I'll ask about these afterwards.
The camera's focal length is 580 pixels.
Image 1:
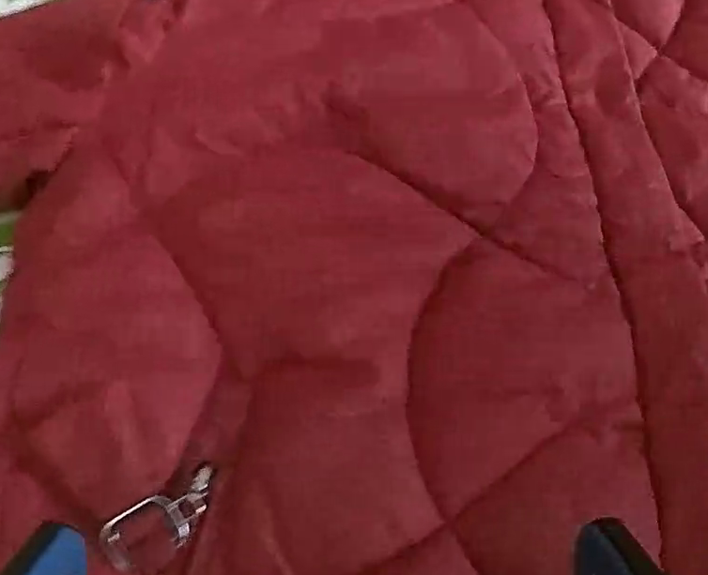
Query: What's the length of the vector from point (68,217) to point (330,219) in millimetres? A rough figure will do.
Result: Somewhere around 100 millimeters.
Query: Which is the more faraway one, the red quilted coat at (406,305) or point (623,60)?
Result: I'd go with point (623,60).
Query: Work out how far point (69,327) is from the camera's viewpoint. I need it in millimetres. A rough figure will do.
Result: Looks like 178 millimeters.
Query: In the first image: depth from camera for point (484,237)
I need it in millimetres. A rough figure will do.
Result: The depth is 209 millimeters.
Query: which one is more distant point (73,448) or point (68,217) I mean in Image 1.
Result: Point (68,217) is the more distant one.
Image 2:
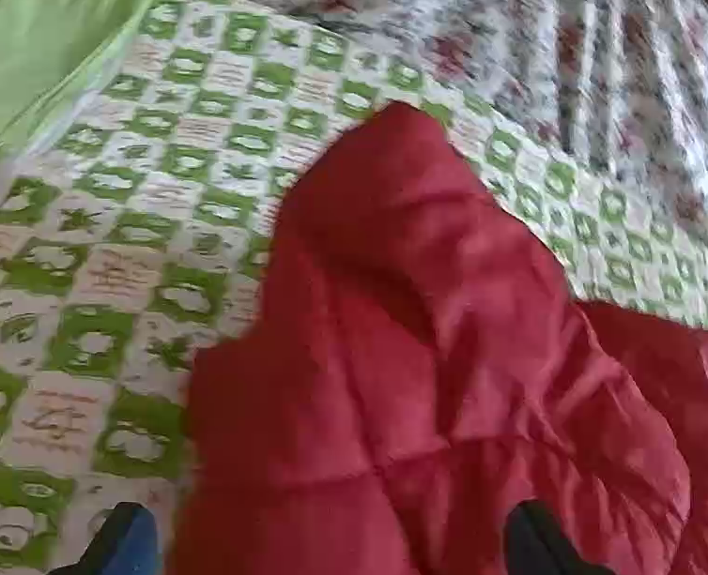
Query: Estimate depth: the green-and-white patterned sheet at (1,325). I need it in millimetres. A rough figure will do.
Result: About 239 millimeters from the camera.
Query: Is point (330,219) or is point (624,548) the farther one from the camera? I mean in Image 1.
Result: Point (330,219) sits farther back.
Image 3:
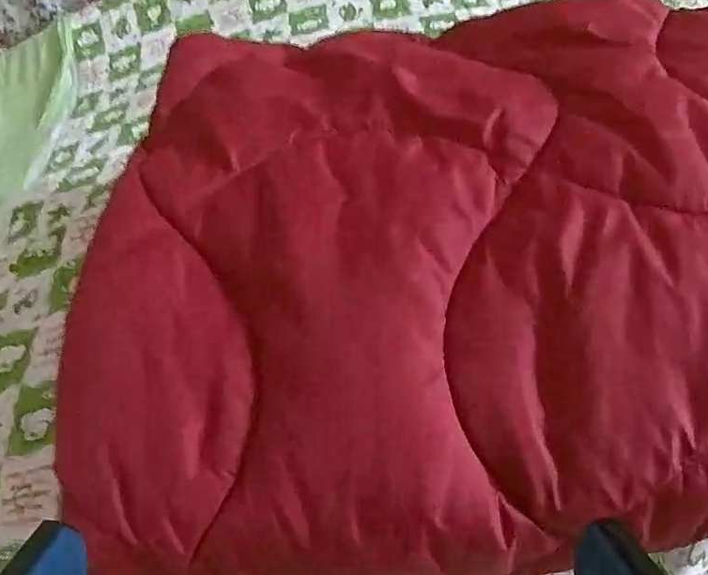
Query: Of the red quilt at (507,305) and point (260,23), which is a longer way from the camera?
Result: The farther one is point (260,23).
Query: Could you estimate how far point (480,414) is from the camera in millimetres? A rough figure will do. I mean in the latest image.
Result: Roughly 162 millimeters.
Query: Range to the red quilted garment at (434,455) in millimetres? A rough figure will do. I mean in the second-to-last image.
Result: Roughly 187 millimeters from the viewpoint.
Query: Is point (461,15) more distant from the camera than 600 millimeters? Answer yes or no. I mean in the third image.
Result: no
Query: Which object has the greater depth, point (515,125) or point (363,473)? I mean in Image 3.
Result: Point (515,125) lies farther out.
